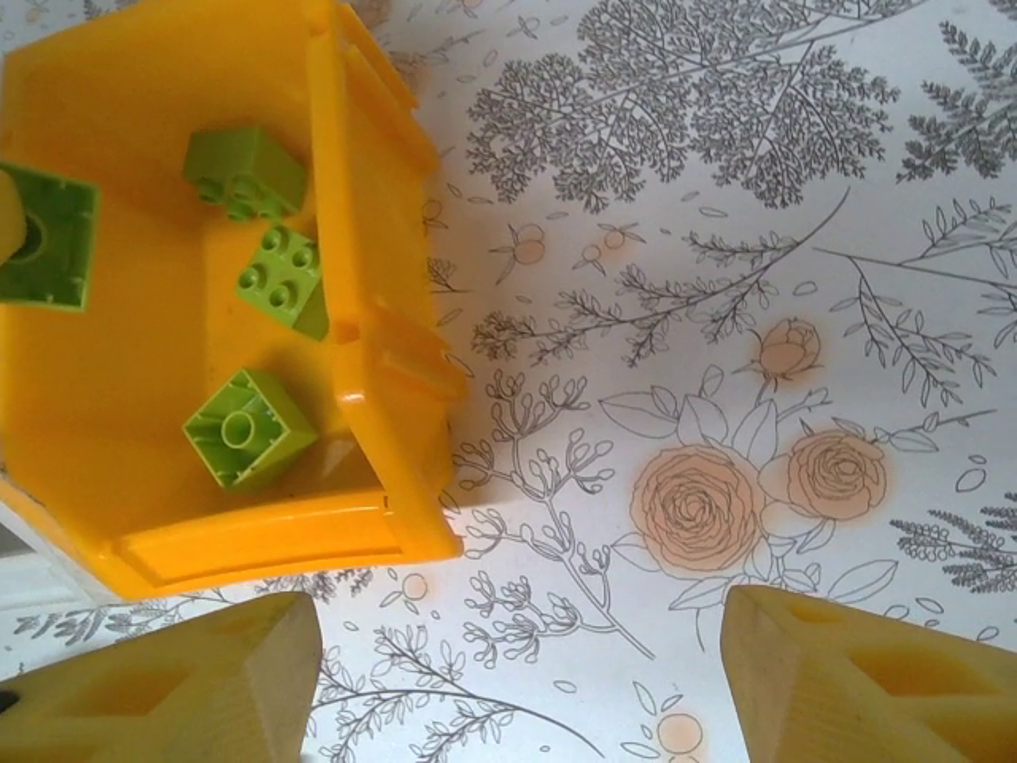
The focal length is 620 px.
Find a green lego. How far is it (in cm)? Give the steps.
Pixel: (248, 433)
Edge pixels: (210, 469), (288, 395)
Apparent span = sqrt((288 - 210)^2 + (469 - 395)^2) = 108 px
Physical span: about 3.6 cm
Distance = focal length * physical span / apparent span = 620 * 3.6 / 108 = 20.7 cm
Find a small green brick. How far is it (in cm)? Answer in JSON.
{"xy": [242, 170], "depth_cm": 22.3}
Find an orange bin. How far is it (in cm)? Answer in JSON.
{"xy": [107, 99], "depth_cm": 20.7}
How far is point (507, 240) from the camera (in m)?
0.225
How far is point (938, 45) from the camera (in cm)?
19.4
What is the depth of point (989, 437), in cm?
17.1
